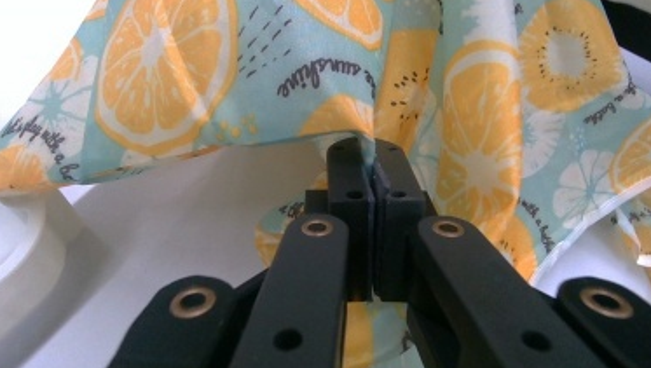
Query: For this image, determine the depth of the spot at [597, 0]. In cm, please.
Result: around 16.2 centimetres
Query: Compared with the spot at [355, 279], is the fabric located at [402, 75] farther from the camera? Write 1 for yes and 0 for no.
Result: 1
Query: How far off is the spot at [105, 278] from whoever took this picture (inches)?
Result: around 6.5 inches
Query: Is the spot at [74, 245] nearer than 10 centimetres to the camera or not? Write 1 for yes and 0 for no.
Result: 0
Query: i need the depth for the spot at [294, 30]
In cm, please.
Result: around 9.8 centimetres
